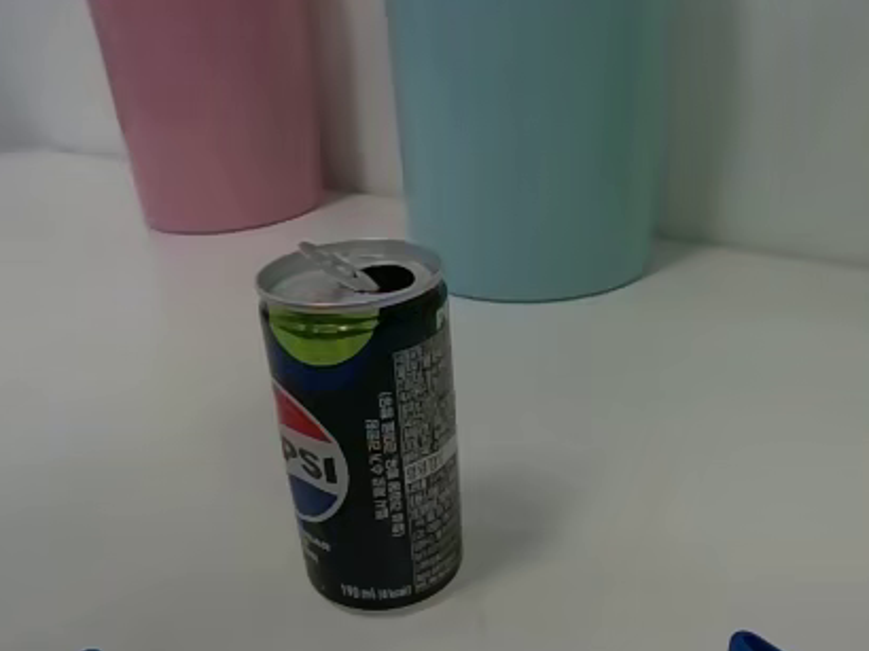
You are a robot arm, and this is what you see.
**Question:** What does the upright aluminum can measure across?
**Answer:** 52 millimetres

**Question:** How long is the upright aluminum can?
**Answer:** 113 millimetres

